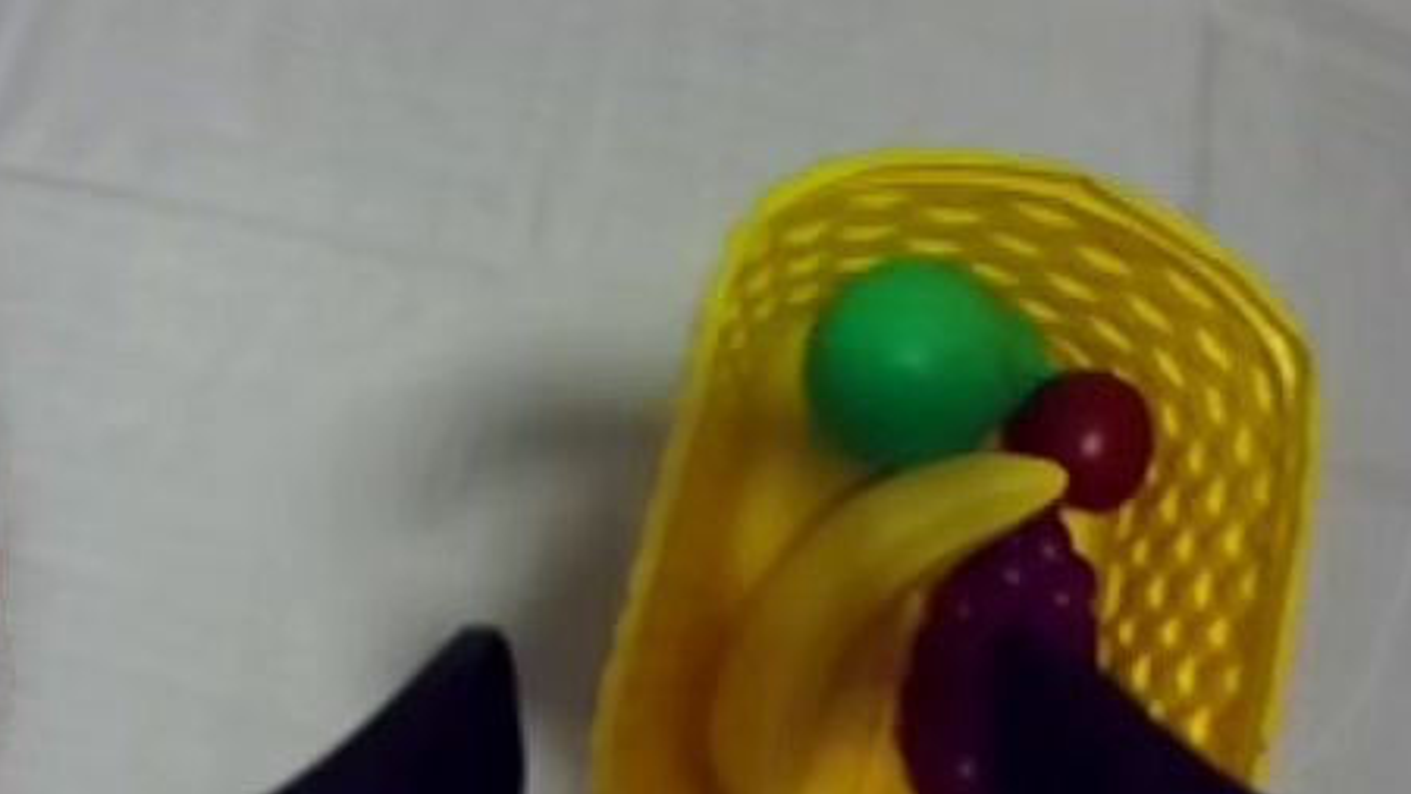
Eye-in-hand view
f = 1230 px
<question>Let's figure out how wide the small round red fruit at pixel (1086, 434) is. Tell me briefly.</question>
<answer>About 4.4cm.</answer>
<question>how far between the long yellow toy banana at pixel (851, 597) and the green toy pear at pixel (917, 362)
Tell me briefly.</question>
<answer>Just about 7.0cm.</answer>
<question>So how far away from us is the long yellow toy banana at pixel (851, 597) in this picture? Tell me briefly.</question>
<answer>34.4cm.</answer>
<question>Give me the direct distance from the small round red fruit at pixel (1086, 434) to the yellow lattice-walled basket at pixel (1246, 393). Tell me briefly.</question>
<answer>About 5.1cm apart.</answer>
